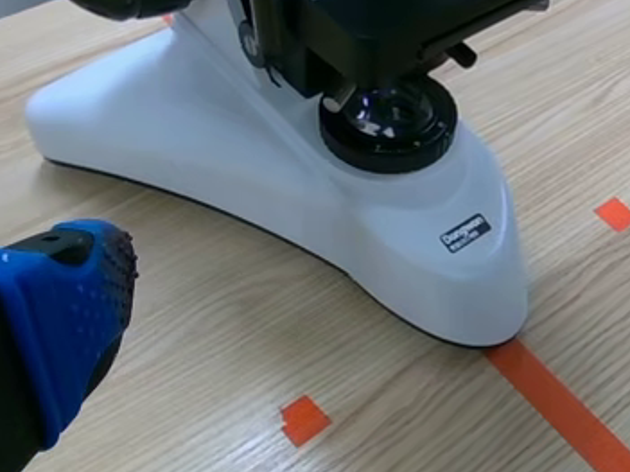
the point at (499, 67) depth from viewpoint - 49.2 cm.
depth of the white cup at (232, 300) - No white cup in this image.
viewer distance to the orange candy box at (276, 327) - Not in frame.
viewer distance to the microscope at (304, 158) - 34.4 cm.
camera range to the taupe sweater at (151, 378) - Taupe sweater not found.
